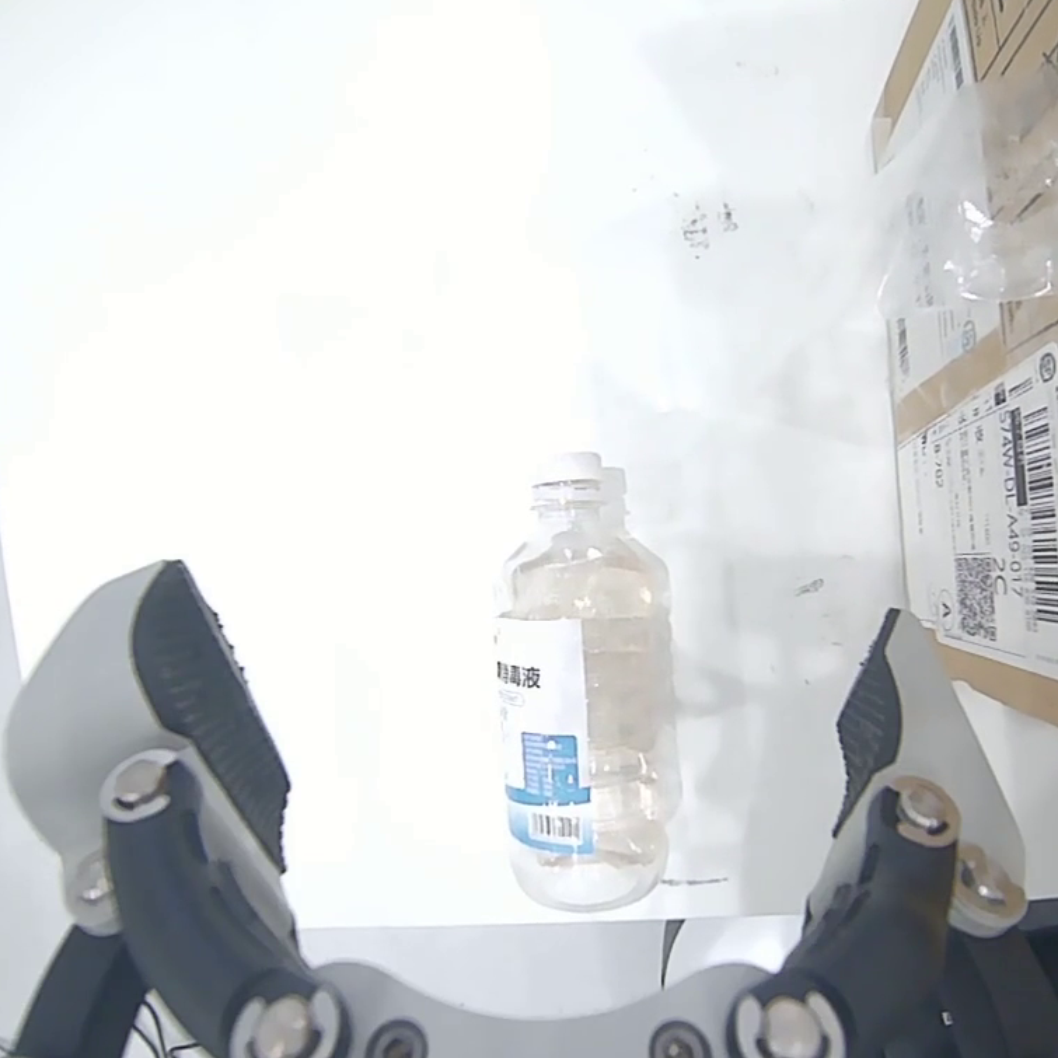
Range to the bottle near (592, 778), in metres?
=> 0.253 metres.
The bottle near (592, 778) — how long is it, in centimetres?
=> 17.8 centimetres.
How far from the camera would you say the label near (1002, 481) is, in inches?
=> 7.5 inches.
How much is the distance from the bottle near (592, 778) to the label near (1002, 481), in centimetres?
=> 16.7 centimetres.
